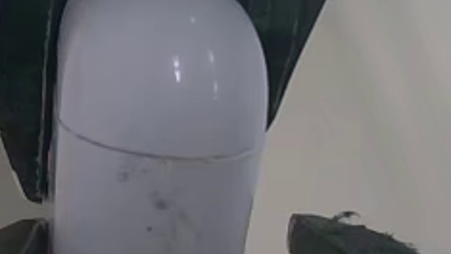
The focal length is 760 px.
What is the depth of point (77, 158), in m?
0.079
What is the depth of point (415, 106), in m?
0.206
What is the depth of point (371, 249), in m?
0.077
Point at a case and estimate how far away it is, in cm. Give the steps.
Position in the image: (150, 179)
Edge pixels: (54, 152), (259, 163)
Size in the image = √((259 - 54)² + (163 - 152)²) = 205 px
True size ≈ 2.2 cm
Depth = focal length × true size / size in the image = 760 × 2.2 / 205 = 8.2 cm
